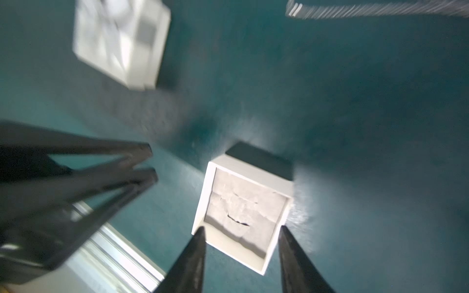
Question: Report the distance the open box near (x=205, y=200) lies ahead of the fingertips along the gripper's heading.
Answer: Something like 56 millimetres.

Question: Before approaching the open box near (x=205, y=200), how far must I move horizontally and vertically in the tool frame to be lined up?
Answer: Shift 33 millimetres to the left and 30 millimetres down.

